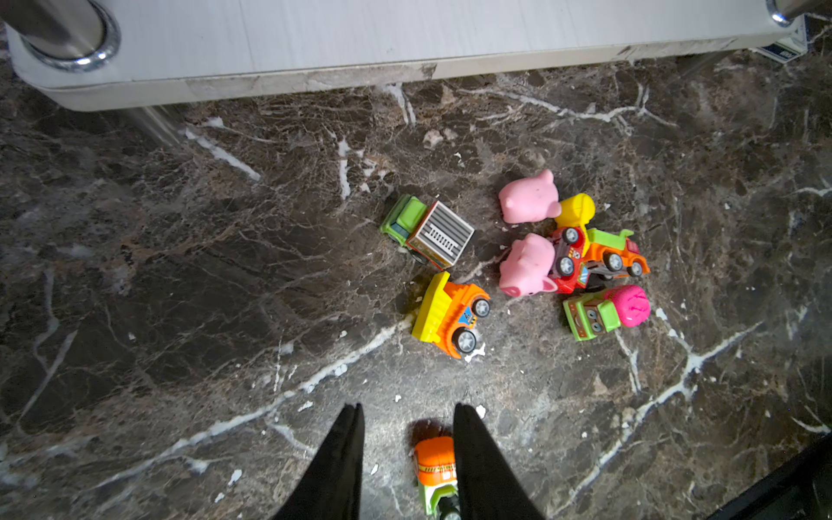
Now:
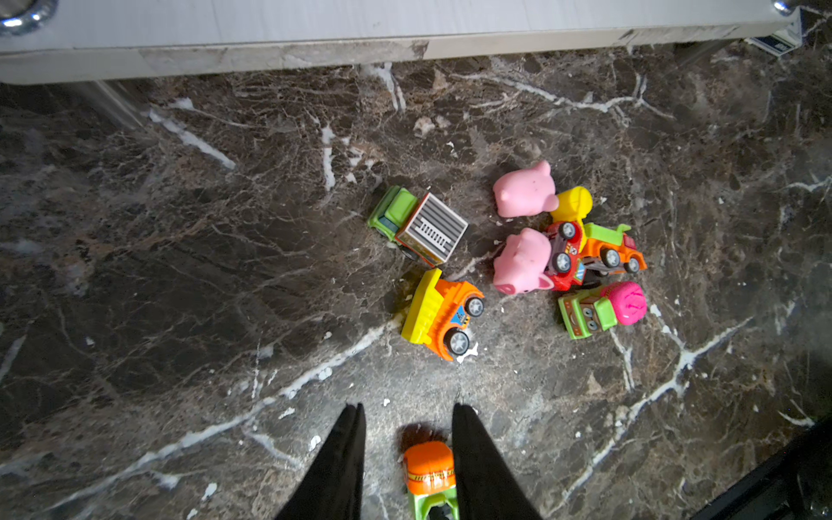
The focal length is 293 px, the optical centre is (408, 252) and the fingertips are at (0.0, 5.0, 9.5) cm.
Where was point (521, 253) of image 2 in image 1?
[525, 257]
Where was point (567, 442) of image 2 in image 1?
[573, 441]
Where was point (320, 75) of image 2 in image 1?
[337, 93]
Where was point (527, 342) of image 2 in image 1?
[533, 343]
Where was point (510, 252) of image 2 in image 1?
[515, 256]
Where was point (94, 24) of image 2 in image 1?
[147, 58]
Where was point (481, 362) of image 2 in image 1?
[488, 361]
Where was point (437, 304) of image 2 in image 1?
[446, 305]
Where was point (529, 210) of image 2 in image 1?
[534, 217]
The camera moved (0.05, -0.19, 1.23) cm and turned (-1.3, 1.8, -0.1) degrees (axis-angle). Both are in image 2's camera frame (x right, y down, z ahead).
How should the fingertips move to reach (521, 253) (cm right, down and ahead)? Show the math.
Same point in image 1: (525, 257)
Lens distortion: small
With the camera's turn undone = (525, 257) rotated by (1.3, -1.8, 0.1) degrees = (514, 251)
Shift in x = 514 − 521 = -7 px, too small to triangulate
Depth by eye ≈ 18.6 cm
Right of the camera = (x − centre x) × depth / focal length = (521 − 408) × 18.6 / 293 = 7.2 cm
Down from the camera = (y − centre y) × depth / focal length = (253 − 252) × 18.6 / 293 = 0.1 cm
Offset = (right, down, depth) − fingertips = (7.2, 0.1, 18.6) − (0.0, 5.0, 9.5) = (7.2, -4.9, 9.1) cm
Is that point where the fingertips would close? no
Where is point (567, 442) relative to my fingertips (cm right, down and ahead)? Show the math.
Same point in image 1: (573, 441)
Lens distortion: small
With the camera's turn undone = (573, 441) rotated by (1.3, -1.8, 0.1) degrees = (559, 429)
Shift in y = 429 − 442 = -13 px
Pixels from centre = 429 − 252 = 177 px
Depth = (focal length × move down − pixels from centre × move ahead) / shift = (293 × (-0.19) − 177 × 1.23) / (-13) = (-55.67 − 217.71) / (-13) = -273.38 / (-13) = 21.0 cm
Right of the camera ≈ 11.4 cm
Down from the camera ≈ 12.8 cm
Offset = (right, down, depth) − fingertips = (11.4, 12.8, 21.0) − (0.0, 5.0, 9.5) = (11.4, 7.8, 11.5) cm
Is that point where the fingertips would close? no
